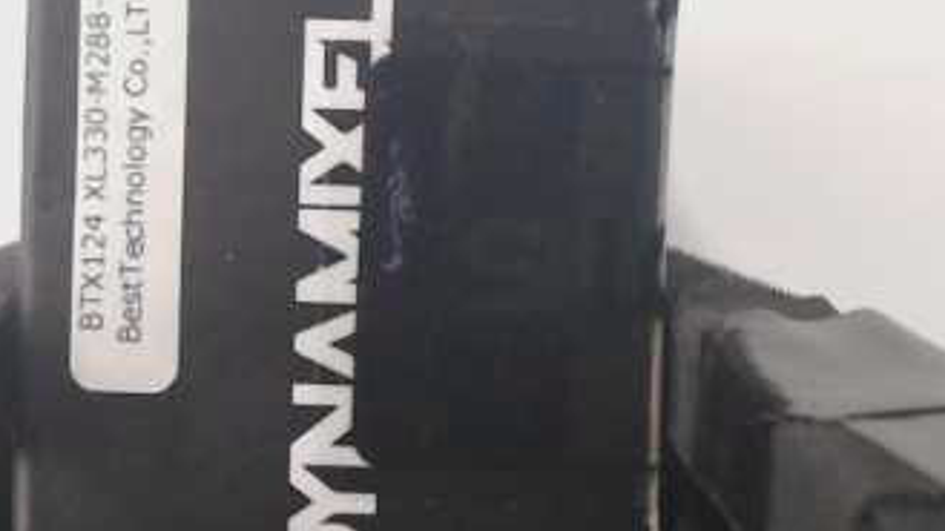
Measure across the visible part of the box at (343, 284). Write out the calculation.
Actual size ≈ 4.9 cm
Edges: (24, 276), (659, 293)
Apparent size = √((659 - 24)² + (293 - 276)²) = 635 px
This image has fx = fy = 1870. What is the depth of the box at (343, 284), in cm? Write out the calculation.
Distance = focal length × actual size / apparent size = 1870 × 4.9 / 635 = 14.4 cm
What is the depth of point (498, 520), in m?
0.142
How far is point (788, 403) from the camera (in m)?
0.109
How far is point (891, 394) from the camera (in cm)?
10.8
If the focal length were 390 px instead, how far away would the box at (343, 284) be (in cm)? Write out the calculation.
Distance = focal length × actual size / apparent size = 390 × 4.9 / 635 = 3.0 cm
